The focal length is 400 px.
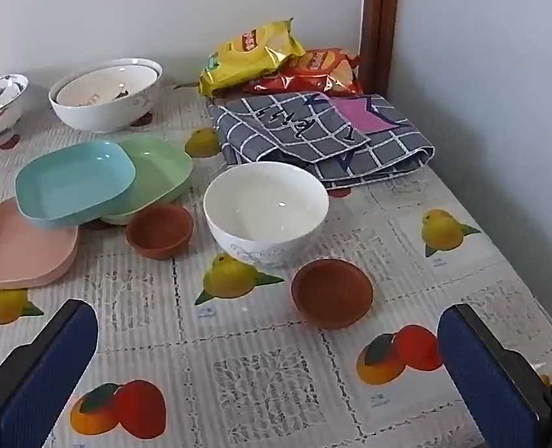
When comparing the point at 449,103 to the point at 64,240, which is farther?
the point at 449,103

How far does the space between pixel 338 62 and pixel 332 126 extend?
0.472 feet

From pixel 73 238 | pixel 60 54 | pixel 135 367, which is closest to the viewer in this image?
pixel 135 367

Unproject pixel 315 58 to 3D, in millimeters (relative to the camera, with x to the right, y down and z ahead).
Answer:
(68, -280, 641)

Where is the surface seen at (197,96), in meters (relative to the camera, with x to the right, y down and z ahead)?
(-0.139, -0.225, 0.676)

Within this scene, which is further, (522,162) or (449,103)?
(449,103)

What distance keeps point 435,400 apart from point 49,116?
0.731 meters

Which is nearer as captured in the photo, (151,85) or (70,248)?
(70,248)

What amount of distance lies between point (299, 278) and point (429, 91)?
1.653ft

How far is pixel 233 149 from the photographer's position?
0.507m

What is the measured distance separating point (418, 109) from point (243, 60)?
0.355 m

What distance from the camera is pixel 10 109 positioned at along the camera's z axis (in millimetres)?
524

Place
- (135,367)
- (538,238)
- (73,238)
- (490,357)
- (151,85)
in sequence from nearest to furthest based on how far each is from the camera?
(490,357) < (135,367) < (73,238) < (538,238) < (151,85)

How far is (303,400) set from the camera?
304 mm

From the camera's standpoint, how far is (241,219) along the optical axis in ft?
1.405

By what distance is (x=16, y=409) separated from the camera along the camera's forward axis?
0.065 metres

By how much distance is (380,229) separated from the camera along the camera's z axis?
445 mm

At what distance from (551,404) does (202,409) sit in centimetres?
28.1

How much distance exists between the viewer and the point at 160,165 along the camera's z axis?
517 mm

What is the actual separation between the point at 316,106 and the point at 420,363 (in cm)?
38.0

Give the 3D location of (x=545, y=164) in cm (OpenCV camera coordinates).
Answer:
(36.9, -7.4, 45.6)

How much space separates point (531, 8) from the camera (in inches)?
15.61

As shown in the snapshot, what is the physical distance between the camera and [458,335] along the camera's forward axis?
9.9cm
